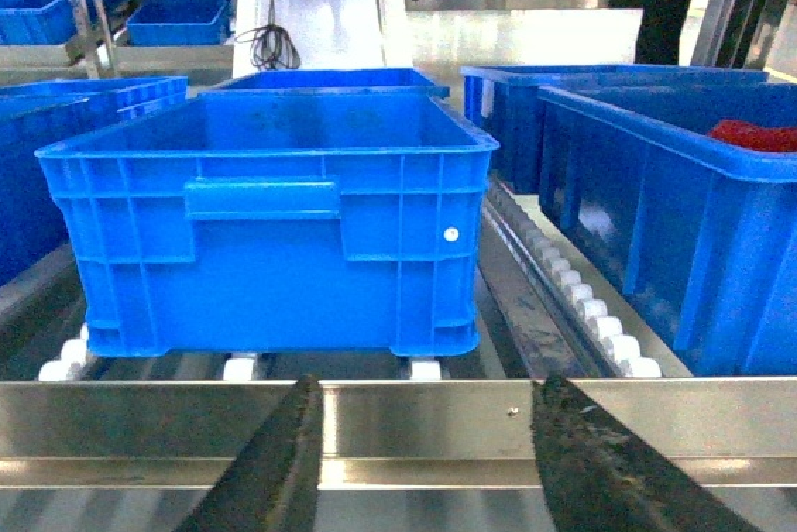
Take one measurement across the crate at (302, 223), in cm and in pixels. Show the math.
True size ≈ 29.2 cm
Edges: (68, 224), (477, 223)
Size in pixels = √((477 - 68)² + (224 - 223)²) = 409 px
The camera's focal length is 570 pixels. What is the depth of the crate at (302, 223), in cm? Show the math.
Distance = focal length × true size / size in pixels = 570 × 29.2 / 409 = 40.7 cm
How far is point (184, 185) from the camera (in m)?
0.369
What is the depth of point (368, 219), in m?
0.391
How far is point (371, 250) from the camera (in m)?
0.402
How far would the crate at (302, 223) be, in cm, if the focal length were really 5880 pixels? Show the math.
Distance = focal length × true size / size in pixels = 5880 × 29.2 / 409 = 419.8 cm
